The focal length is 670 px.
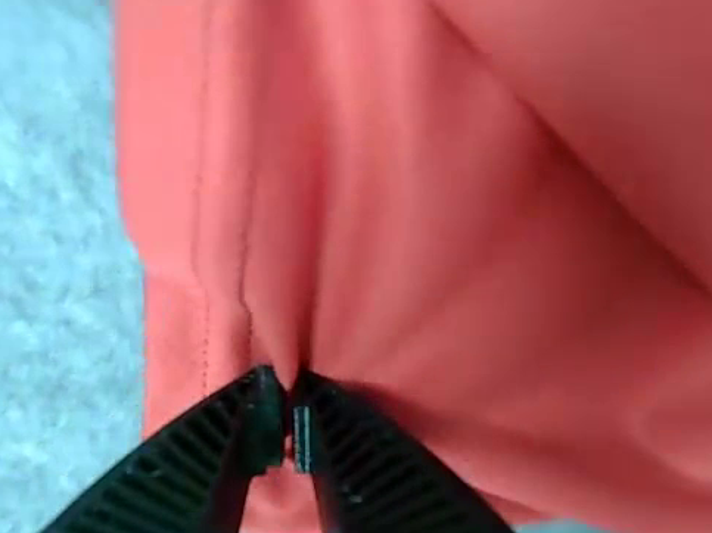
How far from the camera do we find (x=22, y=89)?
9.5cm

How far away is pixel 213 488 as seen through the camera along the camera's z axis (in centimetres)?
9.4

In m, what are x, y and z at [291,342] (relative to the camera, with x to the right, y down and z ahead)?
(-0.012, 0.014, 0.126)

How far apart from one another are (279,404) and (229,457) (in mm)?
20

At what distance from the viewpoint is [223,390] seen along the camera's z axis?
0.12 metres

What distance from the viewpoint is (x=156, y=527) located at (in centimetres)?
8.7

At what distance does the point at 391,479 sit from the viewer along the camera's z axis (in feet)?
0.32

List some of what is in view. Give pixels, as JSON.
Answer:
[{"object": "red shirt", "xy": [475, 199]}]

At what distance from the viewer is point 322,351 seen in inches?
5.14

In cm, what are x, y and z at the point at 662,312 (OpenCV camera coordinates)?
(6.0, 0.9, 13.6)

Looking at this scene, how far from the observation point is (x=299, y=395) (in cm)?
12.3

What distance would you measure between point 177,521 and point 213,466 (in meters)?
0.01

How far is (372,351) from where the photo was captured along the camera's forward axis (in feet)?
0.43
